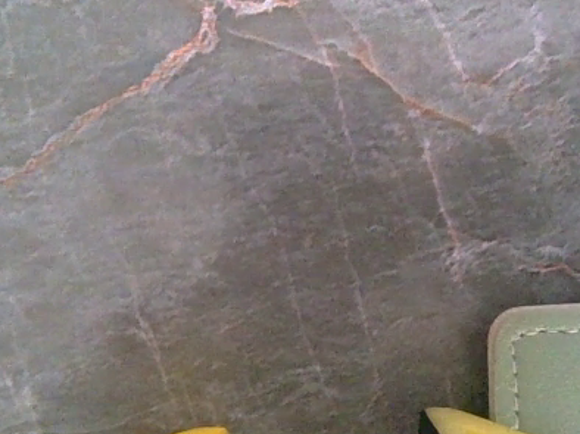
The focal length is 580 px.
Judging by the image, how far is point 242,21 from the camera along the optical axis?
0.086 m

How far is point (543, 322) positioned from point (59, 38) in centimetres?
8.7

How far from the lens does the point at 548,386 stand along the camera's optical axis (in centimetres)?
9.2

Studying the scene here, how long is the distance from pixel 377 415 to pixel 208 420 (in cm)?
2.8

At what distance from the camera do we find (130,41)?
8.7cm

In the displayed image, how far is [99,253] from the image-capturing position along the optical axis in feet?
0.297

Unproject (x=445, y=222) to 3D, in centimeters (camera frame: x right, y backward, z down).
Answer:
(2.4, -9.0, 0.1)

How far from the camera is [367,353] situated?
0.303 ft

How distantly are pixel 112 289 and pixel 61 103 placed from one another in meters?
0.029

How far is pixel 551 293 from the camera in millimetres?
91

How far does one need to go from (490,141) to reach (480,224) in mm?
13

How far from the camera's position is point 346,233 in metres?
0.090

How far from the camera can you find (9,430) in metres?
0.094

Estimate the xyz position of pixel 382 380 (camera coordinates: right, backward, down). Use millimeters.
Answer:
(15, -93, 27)

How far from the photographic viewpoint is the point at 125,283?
91 mm

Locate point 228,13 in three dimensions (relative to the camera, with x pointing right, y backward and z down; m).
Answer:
(-0.009, -0.086, -0.030)

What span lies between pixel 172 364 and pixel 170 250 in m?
0.018

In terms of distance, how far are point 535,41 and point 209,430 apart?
76 millimetres
